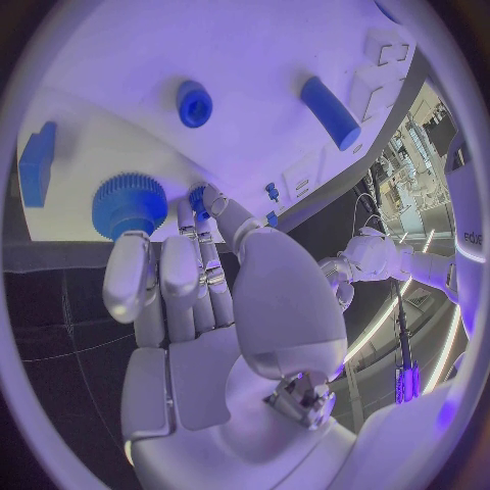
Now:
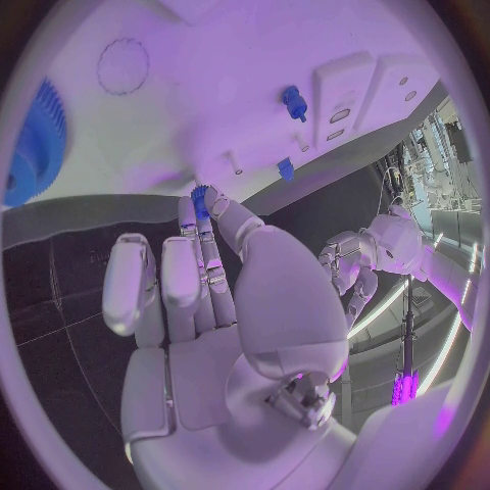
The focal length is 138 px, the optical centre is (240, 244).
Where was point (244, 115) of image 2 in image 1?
[245, 200]
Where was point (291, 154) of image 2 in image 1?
[274, 208]
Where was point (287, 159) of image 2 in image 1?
[272, 212]
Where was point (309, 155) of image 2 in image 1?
[287, 205]
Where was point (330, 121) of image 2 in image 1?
[296, 189]
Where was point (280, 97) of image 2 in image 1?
[264, 188]
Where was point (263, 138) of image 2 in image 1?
[255, 206]
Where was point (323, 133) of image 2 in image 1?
[292, 195]
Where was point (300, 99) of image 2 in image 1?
[274, 189]
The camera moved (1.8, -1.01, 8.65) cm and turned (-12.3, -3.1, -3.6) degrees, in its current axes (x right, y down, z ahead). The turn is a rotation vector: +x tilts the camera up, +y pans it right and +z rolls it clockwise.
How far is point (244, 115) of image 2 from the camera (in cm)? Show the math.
Same point in image 1: (245, 200)
Lens distortion: too large to triangulate
Estimated depth ≈ 8.6 cm
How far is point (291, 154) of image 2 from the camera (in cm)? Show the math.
Same point in image 1: (274, 208)
Lens distortion: too large to triangulate
Estimated depth ≈ 17.1 cm
